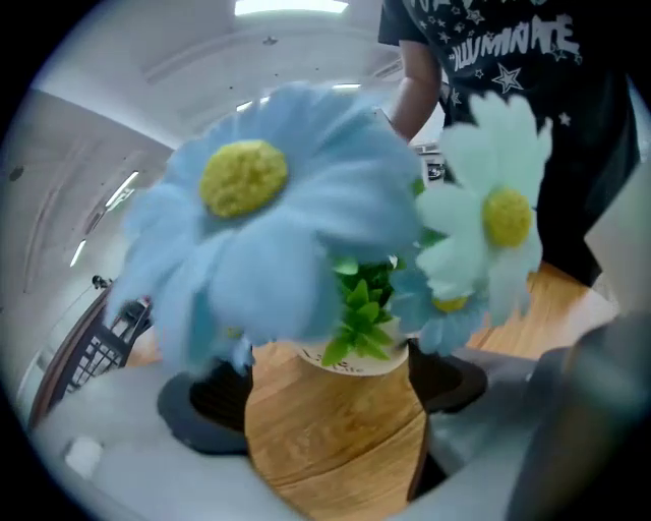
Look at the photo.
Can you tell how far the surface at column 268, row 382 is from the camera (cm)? 13.9 centimeters.
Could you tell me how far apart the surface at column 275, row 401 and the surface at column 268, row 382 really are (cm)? 2.5 centimeters.
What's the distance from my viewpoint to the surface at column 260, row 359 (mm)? 164 millimeters.
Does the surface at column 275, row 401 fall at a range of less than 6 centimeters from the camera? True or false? False.
